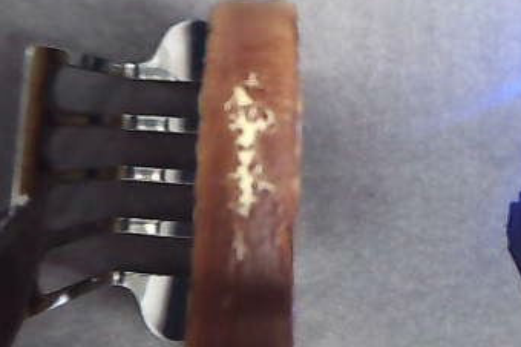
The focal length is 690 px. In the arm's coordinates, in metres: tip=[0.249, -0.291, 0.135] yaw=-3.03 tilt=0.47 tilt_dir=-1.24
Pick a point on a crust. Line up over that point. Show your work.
Crust: pixel (245, 217)
Where the gripper would land: (279, 218)
Offset right in the picture ≈ -0.003 m
Offset up in the picture ≈ 0.002 m
Picture right, in the arm's axes = (cos(yaw), sin(yaw)) = (cos(-3.03), sin(-3.03)) = (-0.994, -0.111)
Picture up, in the arm's axes = (-sin(yaw), cos(yaw)) = (0.111, -0.994)
Move = offset right × picture right + offset up × picture up = -0.003 × (-0.994, -0.111) + 0.002 × (0.111, -0.994) = (0.003, -0.002) m
New position = tip + move = (0.249, -0.291) + (0.003, -0.002) = (0.252, -0.293) m
Distance to move = √(0.003² + (-0.002)²) = 0.004 m
Lined up to begin with (within 0.02 m)? 0.004 < 0.02, so yes
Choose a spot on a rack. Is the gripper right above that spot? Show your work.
Rack: pixel (108, 171)
Where the gripper would land: (279, 218)
Offset right in the picture ≈ -0.078 m
Offset up in the picture ≈ 0.006 m
Picture right, in the arm's axes = (cos(yaw), sin(yaw)) = (cos(-3.03), sin(-3.03)) = (-0.994, -0.111)
Picture up, in the arm's axes = (-sin(yaw), cos(yaw)) = (0.111, -0.994)
Move = offset right × picture right + offset up × picture up = -0.078 × (-0.994, -0.111) + 0.006 × (0.111, -0.994) = (0.078, 0.003) m
New position = tip + move = (0.249, -0.291) + (0.078, 0.003) = (0.327, -0.288) m
Distance to move = √(0.078² + 0.003²) = 0.078 m
Lined up (within 0.02 m)? 0.078 ≥ 0.02, so no
